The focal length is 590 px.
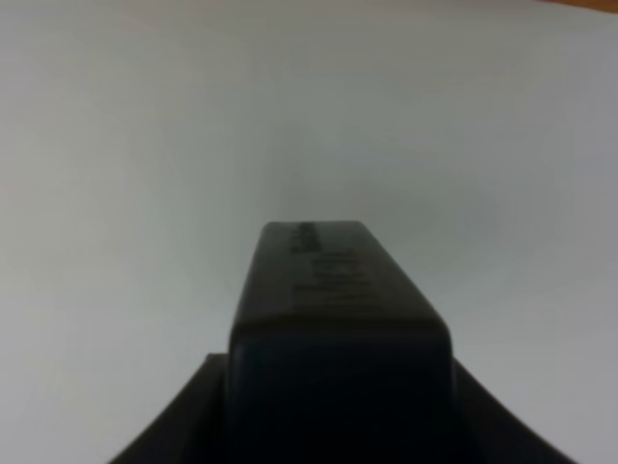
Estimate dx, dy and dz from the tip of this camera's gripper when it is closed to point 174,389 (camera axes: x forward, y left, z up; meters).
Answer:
(0.134, 0.061, -0.037)

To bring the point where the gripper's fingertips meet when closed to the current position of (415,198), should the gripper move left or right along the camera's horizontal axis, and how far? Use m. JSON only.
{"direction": "right", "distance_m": 0.043}

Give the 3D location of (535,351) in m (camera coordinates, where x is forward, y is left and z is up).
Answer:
(0.271, -0.103, -0.054)

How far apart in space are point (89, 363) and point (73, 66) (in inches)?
4.78

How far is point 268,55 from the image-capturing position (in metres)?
0.240

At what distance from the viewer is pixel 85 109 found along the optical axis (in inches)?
9.25

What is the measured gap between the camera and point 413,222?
25.6 cm

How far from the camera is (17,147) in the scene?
0.234 m

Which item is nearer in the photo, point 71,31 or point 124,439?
point 124,439

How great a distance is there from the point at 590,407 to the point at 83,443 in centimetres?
7.5

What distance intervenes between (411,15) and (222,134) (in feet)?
0.301

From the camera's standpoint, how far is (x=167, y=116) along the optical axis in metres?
0.239

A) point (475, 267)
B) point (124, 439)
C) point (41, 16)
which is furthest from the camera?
point (475, 267)

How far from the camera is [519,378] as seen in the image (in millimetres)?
112

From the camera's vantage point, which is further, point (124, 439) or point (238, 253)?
point (238, 253)

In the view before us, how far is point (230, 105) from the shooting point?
24.1 centimetres

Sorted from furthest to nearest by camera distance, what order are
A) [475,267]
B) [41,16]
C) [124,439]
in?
[475,267]
[41,16]
[124,439]

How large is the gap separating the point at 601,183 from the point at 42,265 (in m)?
0.242

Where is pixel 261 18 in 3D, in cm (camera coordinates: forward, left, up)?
(23.7, 2.0, 8.6)

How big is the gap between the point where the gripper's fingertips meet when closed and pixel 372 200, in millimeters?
142

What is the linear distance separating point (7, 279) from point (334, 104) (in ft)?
0.497

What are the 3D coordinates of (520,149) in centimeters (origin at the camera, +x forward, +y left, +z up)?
(25.7, -9.1, 3.7)

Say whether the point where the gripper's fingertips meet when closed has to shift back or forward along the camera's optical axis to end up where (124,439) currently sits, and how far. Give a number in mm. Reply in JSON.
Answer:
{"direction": "back", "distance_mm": 26}

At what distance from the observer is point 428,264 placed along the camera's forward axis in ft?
0.853

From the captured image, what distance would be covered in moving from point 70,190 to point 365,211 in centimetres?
12.1

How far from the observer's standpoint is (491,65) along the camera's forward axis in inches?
9.85

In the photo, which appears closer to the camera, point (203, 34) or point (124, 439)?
point (124, 439)
